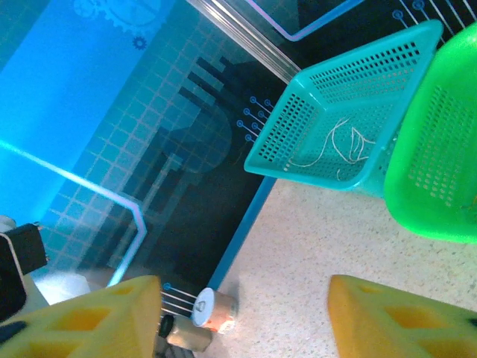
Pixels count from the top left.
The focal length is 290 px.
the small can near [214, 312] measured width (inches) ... 3.6
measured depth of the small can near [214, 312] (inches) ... 21.6
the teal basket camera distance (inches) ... 24.5
